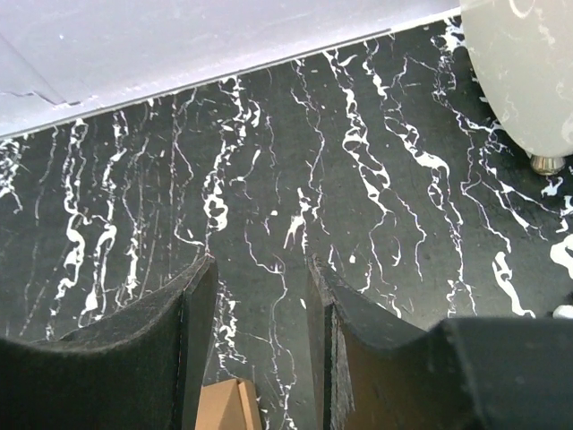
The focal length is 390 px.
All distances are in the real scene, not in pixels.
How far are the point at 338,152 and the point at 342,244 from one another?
0.099m

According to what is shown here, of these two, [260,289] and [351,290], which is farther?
[260,289]

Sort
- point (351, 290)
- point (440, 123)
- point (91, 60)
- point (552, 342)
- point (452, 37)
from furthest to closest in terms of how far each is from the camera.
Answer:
1. point (91, 60)
2. point (452, 37)
3. point (440, 123)
4. point (351, 290)
5. point (552, 342)

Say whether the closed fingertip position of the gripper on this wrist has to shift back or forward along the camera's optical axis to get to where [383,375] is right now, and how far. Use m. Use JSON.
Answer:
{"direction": "back", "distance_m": 0.098}

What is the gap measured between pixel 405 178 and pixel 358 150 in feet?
0.185

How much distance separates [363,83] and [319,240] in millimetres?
187

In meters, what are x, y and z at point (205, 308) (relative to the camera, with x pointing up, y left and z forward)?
(-0.031, 0.027, 0.126)

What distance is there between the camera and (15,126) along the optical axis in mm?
529

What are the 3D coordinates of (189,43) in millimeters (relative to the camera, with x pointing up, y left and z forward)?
(203, 115, 459)

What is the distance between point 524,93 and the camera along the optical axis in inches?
11.95

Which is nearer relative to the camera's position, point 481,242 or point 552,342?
point 552,342

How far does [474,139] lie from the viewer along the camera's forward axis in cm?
37.4

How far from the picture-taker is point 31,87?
0.490 m

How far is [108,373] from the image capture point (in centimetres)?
5.3

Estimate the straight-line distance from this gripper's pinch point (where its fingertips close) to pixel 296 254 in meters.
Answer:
0.220

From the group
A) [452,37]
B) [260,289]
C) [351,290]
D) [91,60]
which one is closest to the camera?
[351,290]

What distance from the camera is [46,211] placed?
0.459 meters

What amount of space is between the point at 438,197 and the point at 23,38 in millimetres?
477

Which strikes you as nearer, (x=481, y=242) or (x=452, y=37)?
(x=481, y=242)

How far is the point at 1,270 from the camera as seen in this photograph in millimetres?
438

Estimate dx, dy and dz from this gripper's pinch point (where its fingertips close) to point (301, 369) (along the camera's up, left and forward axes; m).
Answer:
(-0.111, -0.023, 0.176)

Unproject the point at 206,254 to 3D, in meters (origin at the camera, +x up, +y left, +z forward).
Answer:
(-0.040, 0.080, 0.387)

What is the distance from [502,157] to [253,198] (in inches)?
9.44

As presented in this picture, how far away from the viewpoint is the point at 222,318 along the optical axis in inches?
14.09

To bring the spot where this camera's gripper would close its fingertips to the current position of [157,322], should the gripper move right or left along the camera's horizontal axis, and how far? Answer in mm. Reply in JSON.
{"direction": "left", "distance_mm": 17}

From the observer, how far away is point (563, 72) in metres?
0.250

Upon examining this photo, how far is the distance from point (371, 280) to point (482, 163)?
0.152 meters
